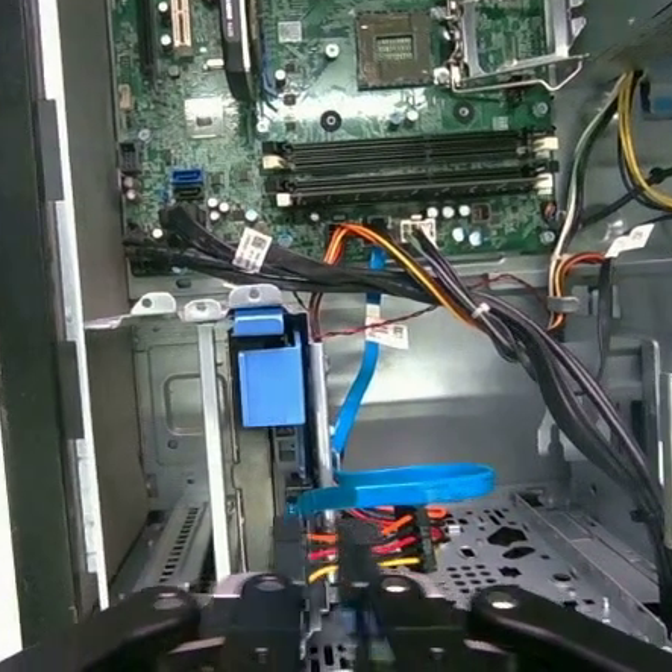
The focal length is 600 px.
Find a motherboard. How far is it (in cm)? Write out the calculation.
Pixel: (288, 106)
Endpoints: (119, 100), (549, 100)
Size in the image = 549 - 119 = 430 px
Actual size: about 24.2 cm
Depth = focal length * actual size / size in the image = 600 * 24.2 / 430 = 33.8 cm
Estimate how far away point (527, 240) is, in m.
0.34
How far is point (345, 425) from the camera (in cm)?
29.2
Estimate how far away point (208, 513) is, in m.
0.34
